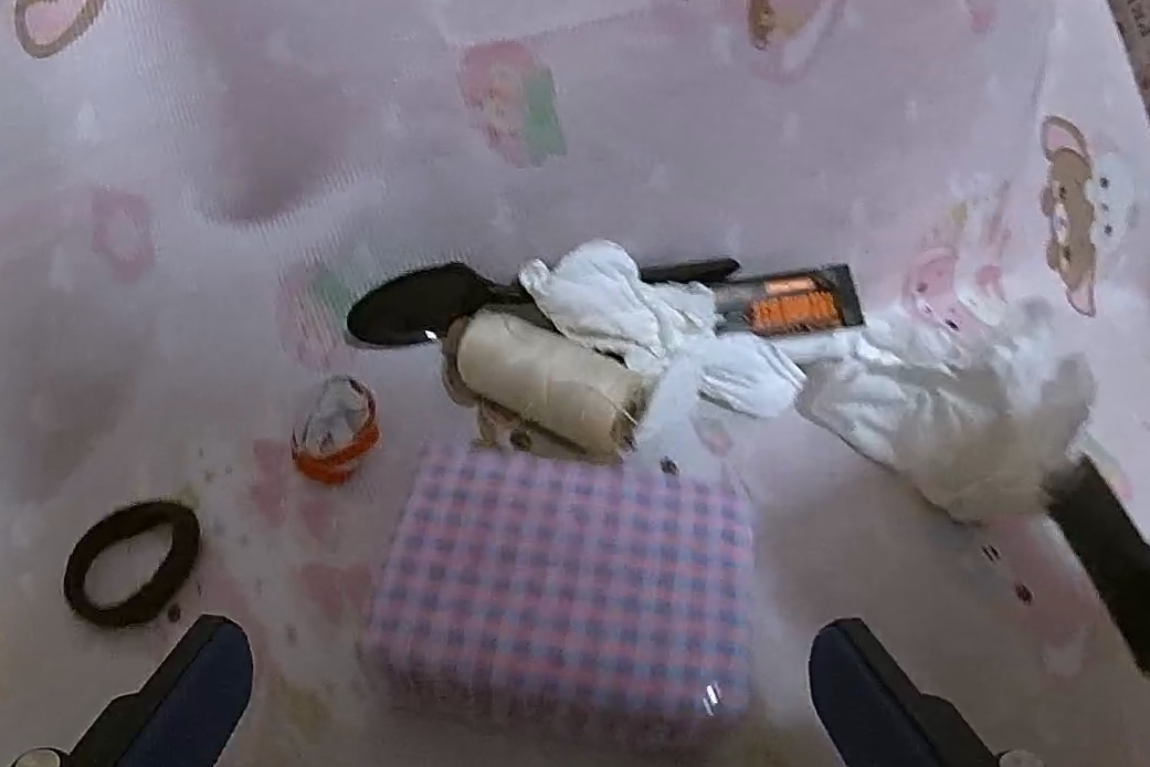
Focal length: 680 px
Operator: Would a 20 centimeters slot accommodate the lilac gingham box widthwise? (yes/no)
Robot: yes
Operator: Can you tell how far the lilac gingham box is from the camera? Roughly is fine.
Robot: approx. 12 centimeters
